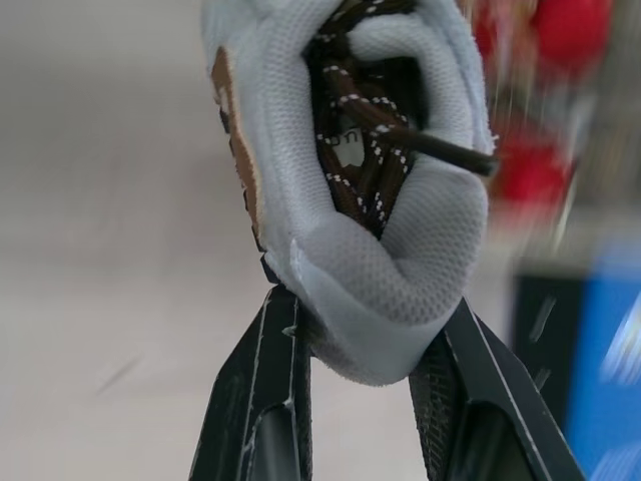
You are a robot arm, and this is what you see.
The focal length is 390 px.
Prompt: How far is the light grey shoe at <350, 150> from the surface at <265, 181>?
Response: Best guess: 17 millimetres.

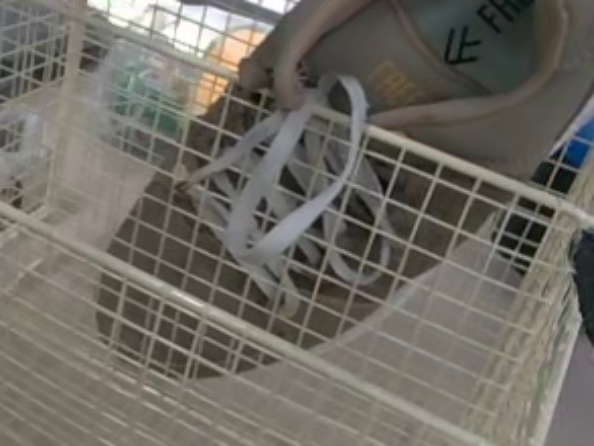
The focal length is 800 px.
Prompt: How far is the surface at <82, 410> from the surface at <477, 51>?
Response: Best guess: 231 millimetres.

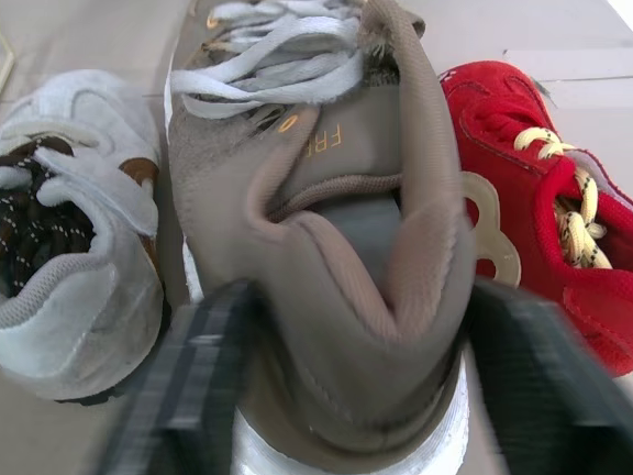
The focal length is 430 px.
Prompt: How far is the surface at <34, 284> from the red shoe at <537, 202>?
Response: Best guess: 145 millimetres.

